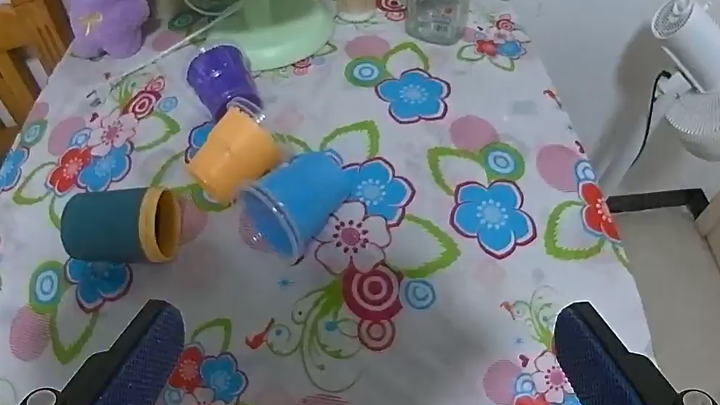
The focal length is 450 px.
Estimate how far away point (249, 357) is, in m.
0.325
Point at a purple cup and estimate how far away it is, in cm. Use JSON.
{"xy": [220, 78], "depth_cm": 44.7}
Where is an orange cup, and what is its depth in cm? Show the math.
Location: (240, 150)
Edges: (196, 180), (262, 126)
Size in pixels = √((262 − 196)² + (180 − 126)²) = 85 px
Real size ≈ 7.7 cm
Distance from the camera = focal length × real size ÷ size in pixels = 450 × 7.7 ÷ 85 = 40.8 cm
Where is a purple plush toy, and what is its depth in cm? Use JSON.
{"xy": [107, 6], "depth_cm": 51.4}
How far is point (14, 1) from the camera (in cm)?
51.3
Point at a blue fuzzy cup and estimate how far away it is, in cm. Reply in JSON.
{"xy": [289, 206], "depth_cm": 33.6}
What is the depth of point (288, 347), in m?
0.331
